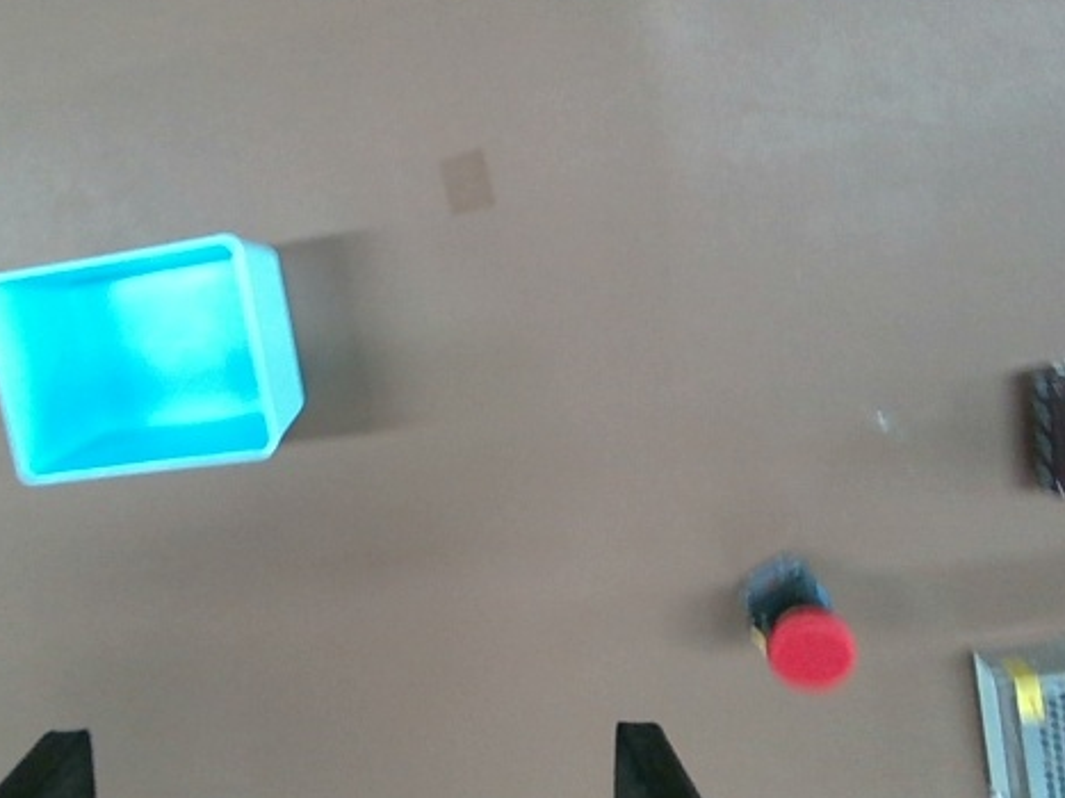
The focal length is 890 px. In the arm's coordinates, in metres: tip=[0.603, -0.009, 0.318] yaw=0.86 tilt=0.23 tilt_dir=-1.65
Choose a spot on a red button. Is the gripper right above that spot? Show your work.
Red button: pixel (810, 644)
Where the gripper would land: (510, 393)
Gap right in the image ≈ 0.142 m
Gap up in the image ≈ -0.096 m
Image right, in the arm's axes = (cos(yaw), sin(yaw)) = (cos(0.86), sin(0.86)) = (0.652, 0.758)
Image up, in the arm's axes = (-sin(yaw), cos(yaw)) = (-0.758, 0.652)
Move = gap right × image right + gap up × image up = 0.142 × (0.652, 0.758) + (-0.096) × (-0.758, 0.652) = (0.165, 0.045) m
New position = tip + move = (0.603, -0.009) + (0.165, 0.045) = (0.768, 0.036) m
Distance to move = √(0.165² + 0.045²) = 0.171 m
Lined up (within 0.02 m)? 0.171 ≥ 0.02, so no
